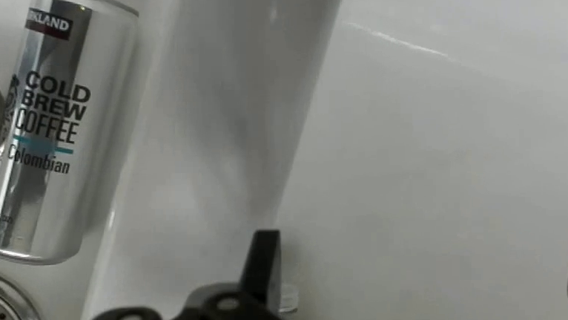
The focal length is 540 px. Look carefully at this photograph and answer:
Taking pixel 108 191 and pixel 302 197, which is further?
pixel 302 197

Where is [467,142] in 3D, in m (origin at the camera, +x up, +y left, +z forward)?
(0.014, -0.143, 0.417)

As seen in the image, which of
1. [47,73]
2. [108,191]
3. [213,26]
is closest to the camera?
[213,26]

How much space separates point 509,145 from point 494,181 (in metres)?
0.031

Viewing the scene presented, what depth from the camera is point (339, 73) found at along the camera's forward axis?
1.353ft

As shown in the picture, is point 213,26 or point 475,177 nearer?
point 213,26

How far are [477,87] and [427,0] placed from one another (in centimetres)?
7.6

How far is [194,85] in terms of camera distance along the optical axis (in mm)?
187

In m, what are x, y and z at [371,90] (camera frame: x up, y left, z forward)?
(0.052, -0.067, 0.413)

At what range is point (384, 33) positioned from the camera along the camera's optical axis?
1.344 ft

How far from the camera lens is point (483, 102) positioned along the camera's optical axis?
415 mm

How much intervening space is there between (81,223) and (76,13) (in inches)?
4.94

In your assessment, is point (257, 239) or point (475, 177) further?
point (475, 177)

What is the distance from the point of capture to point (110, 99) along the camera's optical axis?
336mm

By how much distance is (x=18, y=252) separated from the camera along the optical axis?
32.3cm

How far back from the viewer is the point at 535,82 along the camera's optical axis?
1.357 ft

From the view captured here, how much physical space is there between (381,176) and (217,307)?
31.7 cm

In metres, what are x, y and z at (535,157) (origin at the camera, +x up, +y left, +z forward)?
(0.002, -0.199, 0.419)

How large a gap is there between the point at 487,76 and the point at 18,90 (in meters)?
0.320

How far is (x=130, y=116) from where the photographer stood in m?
0.368

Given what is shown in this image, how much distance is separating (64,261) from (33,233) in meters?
0.031

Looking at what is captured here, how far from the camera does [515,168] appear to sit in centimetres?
41.9

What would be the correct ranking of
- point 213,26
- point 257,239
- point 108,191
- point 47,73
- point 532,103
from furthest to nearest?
1. point 532,103
2. point 108,191
3. point 47,73
4. point 213,26
5. point 257,239
